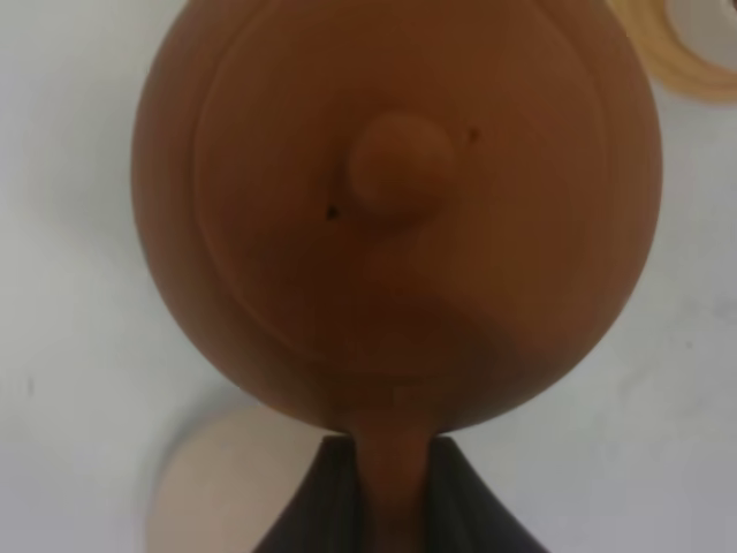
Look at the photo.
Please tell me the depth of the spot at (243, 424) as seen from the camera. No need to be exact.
Roughly 25 cm.

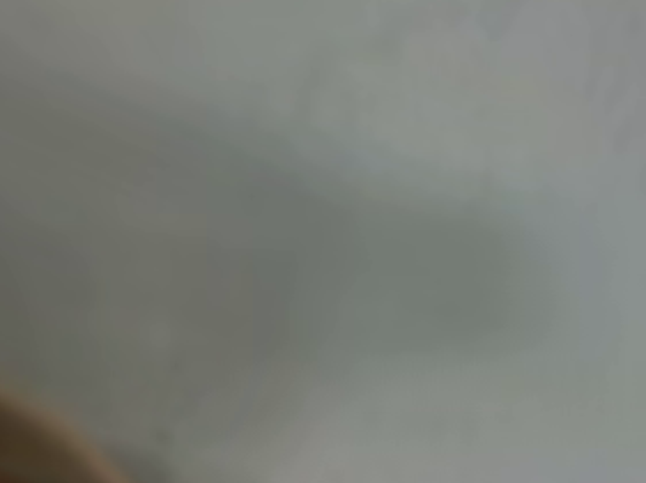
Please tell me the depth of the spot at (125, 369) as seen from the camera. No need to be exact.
Roughly 18 cm.

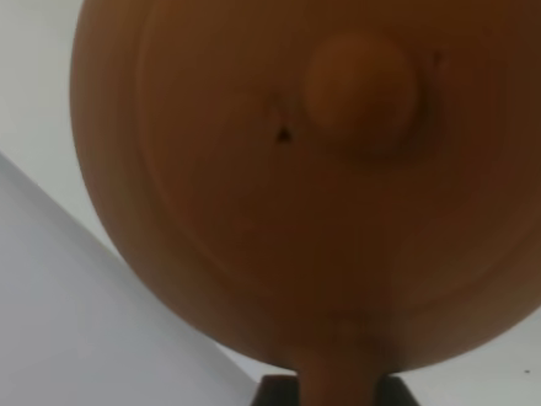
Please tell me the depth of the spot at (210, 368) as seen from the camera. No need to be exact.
Roughly 39 cm.

